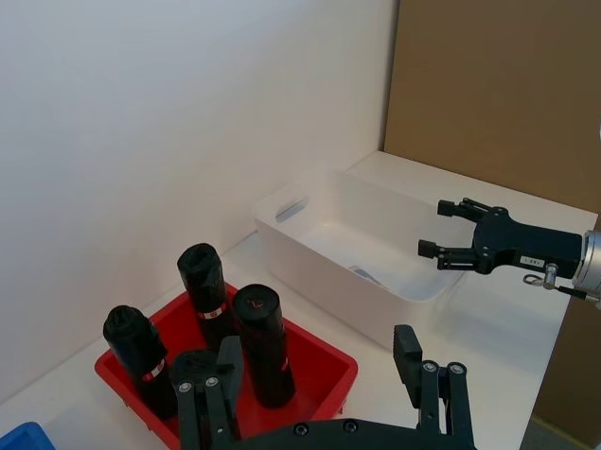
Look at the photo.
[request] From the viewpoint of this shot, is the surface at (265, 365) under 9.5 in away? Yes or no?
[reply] No.
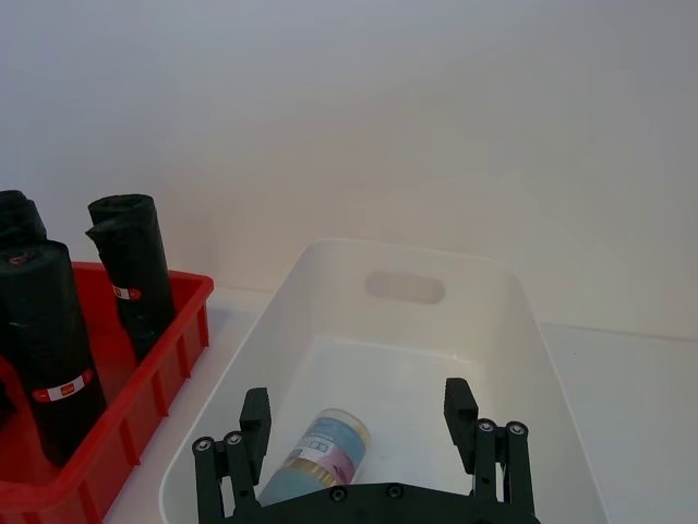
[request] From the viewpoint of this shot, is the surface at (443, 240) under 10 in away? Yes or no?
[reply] No.
